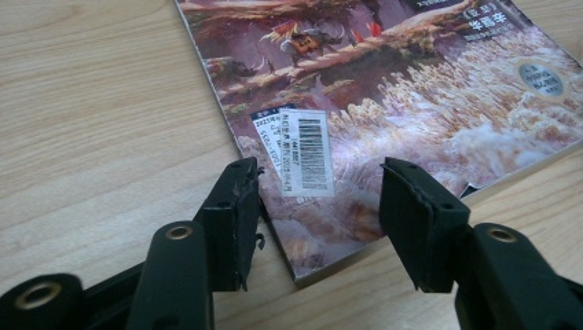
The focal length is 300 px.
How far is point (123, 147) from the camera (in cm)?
11.5
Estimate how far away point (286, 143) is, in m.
0.107
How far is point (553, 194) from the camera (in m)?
0.131
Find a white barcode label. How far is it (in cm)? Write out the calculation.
Pixel: (307, 151)
Edges: (282, 153), (329, 151)
Span in pixels = √((329 − 282)² + (153 − 151)²) = 47 px
Actual span ≈ 1.7 cm
Distance = focal length × actual span ÷ span in pixels = 300 × 1.7 ÷ 47 = 10.9 cm
